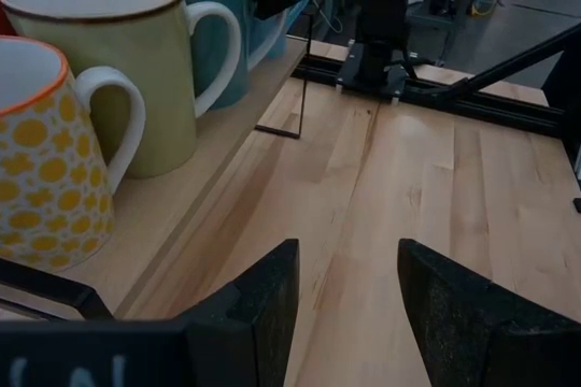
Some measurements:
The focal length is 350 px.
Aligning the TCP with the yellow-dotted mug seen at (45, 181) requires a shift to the left.
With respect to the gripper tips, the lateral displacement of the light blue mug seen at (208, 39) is 9.6 cm left.
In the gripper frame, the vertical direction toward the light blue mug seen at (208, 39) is up.
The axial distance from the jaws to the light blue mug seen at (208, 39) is 18.8 cm.
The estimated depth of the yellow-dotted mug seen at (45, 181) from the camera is 15.9 cm.
